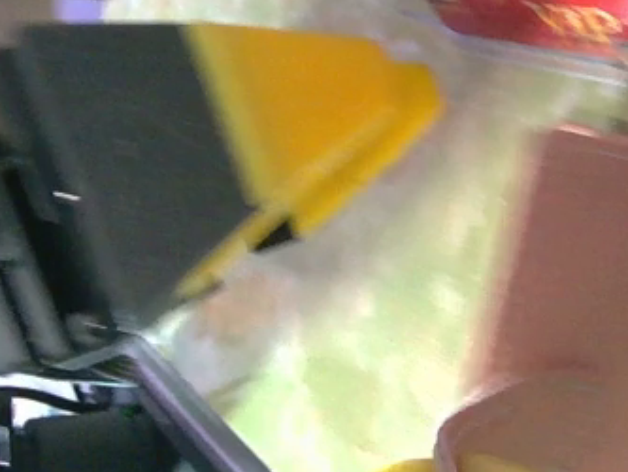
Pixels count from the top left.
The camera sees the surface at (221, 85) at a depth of 0.134 meters.
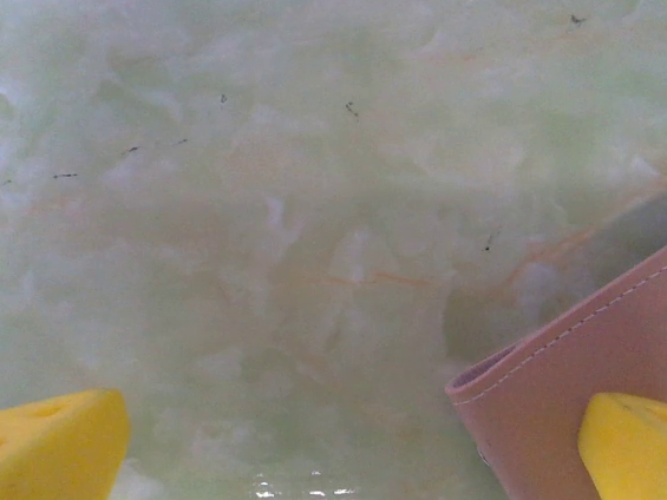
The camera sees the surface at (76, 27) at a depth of 0.107 meters.
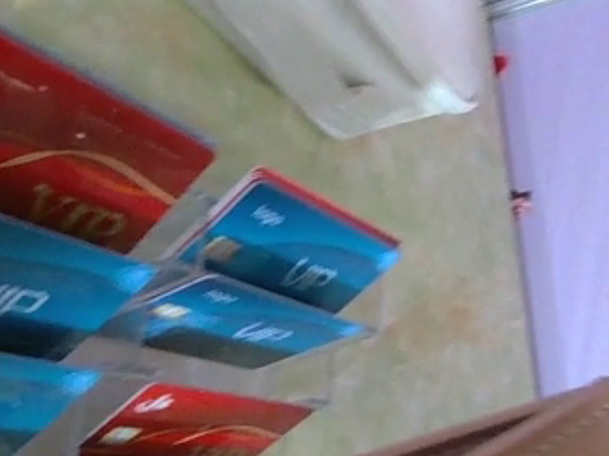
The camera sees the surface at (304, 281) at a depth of 0.258 meters.
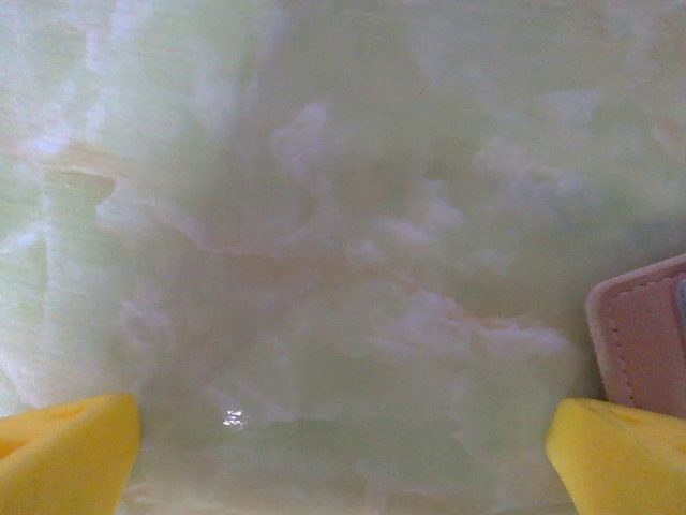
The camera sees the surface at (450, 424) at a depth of 0.092 meters.
